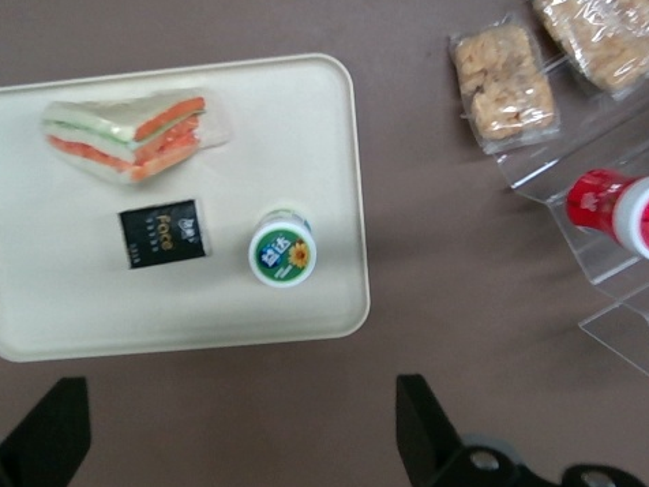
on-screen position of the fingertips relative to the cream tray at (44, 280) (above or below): below
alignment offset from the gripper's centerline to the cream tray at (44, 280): left: 0.223 m; down: 0.071 m
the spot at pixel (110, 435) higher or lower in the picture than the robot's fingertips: lower
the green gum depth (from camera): 0.421 m
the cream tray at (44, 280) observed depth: 0.513 m
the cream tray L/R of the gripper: left
